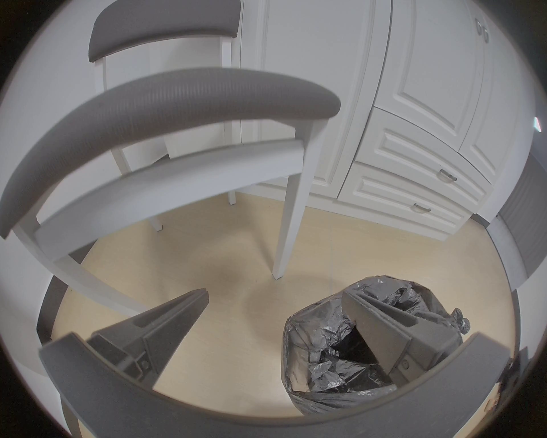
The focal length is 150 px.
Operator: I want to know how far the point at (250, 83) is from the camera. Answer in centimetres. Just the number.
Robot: 6.9
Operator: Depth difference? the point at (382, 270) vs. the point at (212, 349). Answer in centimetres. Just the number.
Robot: 17.9
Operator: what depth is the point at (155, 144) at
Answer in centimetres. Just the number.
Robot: 65.9
